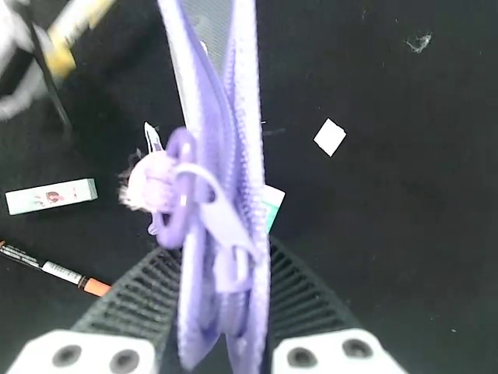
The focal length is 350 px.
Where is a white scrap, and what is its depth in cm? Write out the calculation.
Pixel: (328, 136)
Opposite edges: (321, 148), (337, 125)
Size in pixels = sqrt((337 - 321)^2 + (148 - 125)^2) = 28 px
Physical size ≈ 2.4 cm
Distance = focal length * physical size / size in pixels = 350 * 2.4 / 28 = 30.0 cm
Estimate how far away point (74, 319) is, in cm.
28.7
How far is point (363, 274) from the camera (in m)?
0.314
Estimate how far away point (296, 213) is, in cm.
30.5
